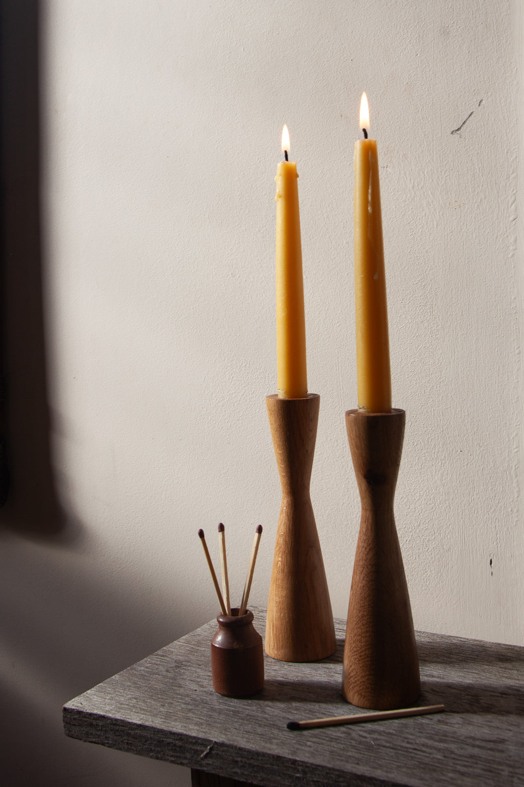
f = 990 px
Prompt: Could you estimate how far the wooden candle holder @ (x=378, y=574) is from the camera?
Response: About 0.656 meters from the camera.

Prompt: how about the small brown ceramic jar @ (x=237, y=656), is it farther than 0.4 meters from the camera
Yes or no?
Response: Yes

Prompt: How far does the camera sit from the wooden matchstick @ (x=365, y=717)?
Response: Around 0.635 meters.

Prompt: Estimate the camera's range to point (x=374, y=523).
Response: I'd estimate 0.660 meters.

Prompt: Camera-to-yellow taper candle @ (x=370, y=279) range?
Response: 0.651 meters, roughly.

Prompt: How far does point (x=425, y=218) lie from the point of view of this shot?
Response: 0.815 meters.

